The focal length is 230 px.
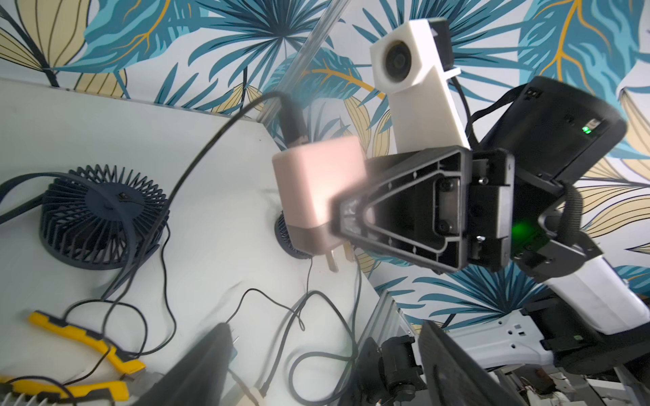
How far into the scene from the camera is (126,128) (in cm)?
45.2

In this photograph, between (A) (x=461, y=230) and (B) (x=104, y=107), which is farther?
(B) (x=104, y=107)

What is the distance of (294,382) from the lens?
0.395m

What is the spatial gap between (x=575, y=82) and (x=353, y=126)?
1.653 feet

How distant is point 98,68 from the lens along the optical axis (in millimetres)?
442

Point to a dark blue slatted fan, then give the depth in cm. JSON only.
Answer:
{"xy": [99, 218], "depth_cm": 28.0}

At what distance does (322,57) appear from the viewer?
74.1 cm

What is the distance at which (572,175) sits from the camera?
0.557ft

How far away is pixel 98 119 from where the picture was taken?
42.3 cm

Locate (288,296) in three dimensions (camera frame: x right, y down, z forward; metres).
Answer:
(-0.078, 0.191, 0.488)

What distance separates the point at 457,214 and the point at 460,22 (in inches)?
25.53

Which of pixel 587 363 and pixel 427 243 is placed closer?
pixel 427 243

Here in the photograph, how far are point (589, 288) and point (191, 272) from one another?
0.534 m

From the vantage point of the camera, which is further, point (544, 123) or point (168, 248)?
point (168, 248)

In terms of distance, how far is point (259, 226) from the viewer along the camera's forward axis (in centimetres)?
54.3

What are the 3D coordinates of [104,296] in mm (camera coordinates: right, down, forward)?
(-274, 111, 283)

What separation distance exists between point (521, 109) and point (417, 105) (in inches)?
3.37

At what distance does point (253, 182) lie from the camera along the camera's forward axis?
0.624 metres
